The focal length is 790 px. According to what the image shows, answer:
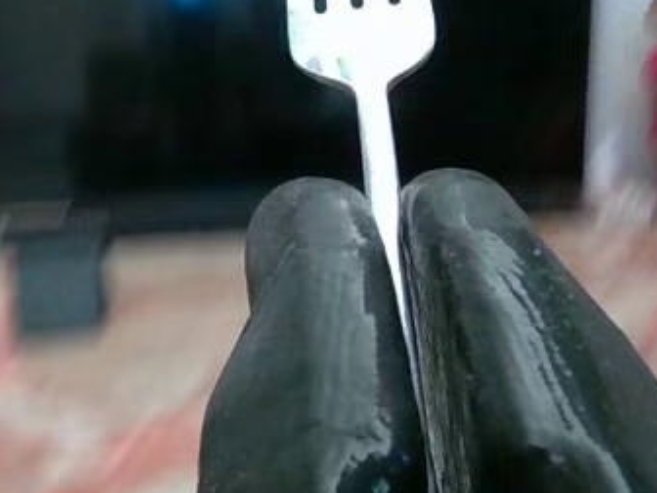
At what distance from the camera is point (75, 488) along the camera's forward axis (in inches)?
13.96

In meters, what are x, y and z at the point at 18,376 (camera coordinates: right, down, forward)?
(-0.187, 0.078, 0.469)

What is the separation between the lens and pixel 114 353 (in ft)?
1.61

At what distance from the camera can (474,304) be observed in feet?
0.23

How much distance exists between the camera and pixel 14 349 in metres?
0.51

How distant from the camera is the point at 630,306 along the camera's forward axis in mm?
510

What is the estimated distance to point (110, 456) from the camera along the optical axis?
37.7 cm

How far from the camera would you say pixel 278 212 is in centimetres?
8.8

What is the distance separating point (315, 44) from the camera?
0.13 meters

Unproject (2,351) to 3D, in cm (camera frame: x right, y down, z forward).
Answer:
(-21.4, 6.8, 50.8)

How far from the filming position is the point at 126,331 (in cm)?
52.5

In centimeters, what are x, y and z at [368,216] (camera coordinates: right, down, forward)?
(0.4, -0.3, 8.9)
